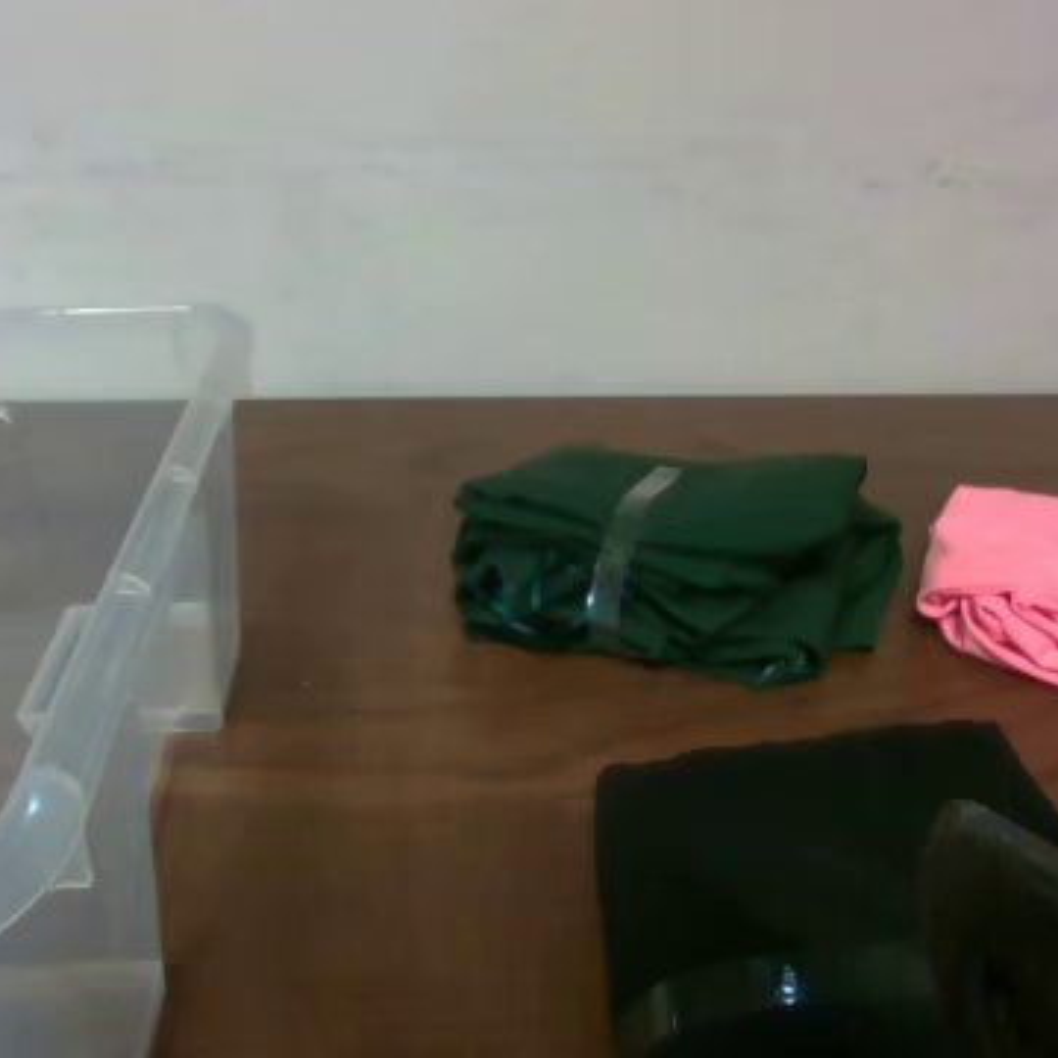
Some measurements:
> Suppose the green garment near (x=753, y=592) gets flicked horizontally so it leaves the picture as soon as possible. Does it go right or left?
right
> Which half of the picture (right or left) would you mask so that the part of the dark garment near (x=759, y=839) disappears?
right
